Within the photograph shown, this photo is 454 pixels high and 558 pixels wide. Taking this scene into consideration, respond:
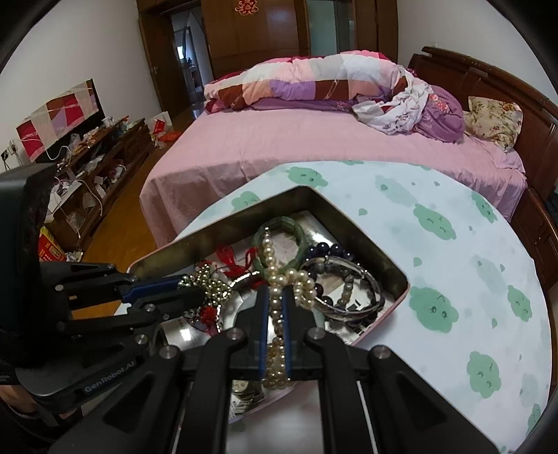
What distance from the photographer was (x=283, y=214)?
0.236 meters

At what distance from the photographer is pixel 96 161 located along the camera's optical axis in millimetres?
1173

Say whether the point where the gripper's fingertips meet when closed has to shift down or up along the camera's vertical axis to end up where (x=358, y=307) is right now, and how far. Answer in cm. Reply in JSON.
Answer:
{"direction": "down", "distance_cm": 2.6}

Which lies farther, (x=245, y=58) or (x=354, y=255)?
(x=245, y=58)

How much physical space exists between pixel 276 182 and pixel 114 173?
1864 mm

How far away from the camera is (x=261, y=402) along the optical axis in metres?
0.123

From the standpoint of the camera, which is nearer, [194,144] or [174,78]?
[194,144]

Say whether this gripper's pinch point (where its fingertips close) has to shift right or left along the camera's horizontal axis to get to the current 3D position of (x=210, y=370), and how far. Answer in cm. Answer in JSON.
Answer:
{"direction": "left", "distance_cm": 2.1}

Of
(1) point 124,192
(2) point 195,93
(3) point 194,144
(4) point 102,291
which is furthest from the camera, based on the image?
(2) point 195,93

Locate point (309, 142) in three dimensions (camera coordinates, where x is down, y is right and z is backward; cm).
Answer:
(-33.2, 13.0, -68.1)

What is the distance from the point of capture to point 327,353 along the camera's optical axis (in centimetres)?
6.5

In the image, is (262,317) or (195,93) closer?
(262,317)

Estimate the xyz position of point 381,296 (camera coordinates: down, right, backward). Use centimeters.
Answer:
(5.0, 9.3, -16.1)

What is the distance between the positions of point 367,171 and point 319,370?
0.988 ft

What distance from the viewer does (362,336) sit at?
0.121 m

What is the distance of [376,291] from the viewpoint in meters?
0.168

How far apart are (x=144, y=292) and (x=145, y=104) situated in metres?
3.149

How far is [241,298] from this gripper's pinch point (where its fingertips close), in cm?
6.7

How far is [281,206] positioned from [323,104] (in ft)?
3.047

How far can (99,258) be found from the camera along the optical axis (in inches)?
41.54

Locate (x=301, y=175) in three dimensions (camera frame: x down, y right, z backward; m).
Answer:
(-0.088, 0.041, -0.292)

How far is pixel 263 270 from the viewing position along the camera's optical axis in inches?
7.38

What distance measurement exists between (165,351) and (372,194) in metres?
0.283

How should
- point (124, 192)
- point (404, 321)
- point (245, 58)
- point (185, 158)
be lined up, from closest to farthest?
point (404, 321) → point (185, 158) → point (124, 192) → point (245, 58)

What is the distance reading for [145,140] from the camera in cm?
177.9

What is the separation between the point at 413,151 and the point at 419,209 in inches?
23.26

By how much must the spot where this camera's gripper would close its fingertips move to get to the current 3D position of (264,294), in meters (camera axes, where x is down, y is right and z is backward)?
(-0.007, -0.005, 0.020)
